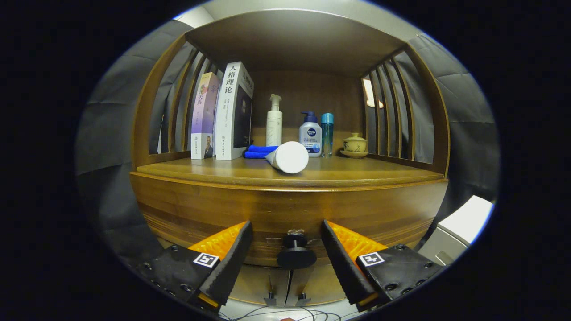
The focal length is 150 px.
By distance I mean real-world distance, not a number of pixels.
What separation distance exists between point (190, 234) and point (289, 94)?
0.534 metres

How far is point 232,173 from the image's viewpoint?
159 mm

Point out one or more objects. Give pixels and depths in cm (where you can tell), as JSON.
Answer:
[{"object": "cabinet", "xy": [222, 209], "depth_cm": 14.0}, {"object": "drawer knob", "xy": [296, 254], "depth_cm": 10.6}, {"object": "small lidded cup", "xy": [355, 144], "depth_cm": 38.9}, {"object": "countertop", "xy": [357, 171]}, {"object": "shorter pump bottle", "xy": [310, 134], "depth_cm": 37.1}, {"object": "tall white pump bottle", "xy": [274, 121], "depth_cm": 37.3}]

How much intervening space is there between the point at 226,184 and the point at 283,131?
0.384 m

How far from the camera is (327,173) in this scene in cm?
17.9

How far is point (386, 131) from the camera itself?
0.347 meters

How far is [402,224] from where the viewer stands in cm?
15.1

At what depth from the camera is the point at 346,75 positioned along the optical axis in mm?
438

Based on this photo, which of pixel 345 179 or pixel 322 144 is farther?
pixel 322 144

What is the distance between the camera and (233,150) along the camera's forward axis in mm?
288

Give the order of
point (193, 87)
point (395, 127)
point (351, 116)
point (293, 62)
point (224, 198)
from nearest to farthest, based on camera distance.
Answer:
point (224, 198), point (193, 87), point (395, 127), point (293, 62), point (351, 116)

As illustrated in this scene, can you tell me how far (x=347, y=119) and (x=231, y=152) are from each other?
42.3 centimetres

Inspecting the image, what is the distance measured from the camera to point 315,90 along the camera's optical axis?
46.5cm

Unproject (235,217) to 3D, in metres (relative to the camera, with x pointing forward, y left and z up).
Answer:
(0.141, 0.057, -0.063)

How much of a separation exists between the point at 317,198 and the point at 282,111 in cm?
42.7

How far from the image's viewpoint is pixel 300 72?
0.451 meters

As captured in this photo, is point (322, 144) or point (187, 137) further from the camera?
point (322, 144)

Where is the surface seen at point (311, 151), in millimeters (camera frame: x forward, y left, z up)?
(378, -59, 46)
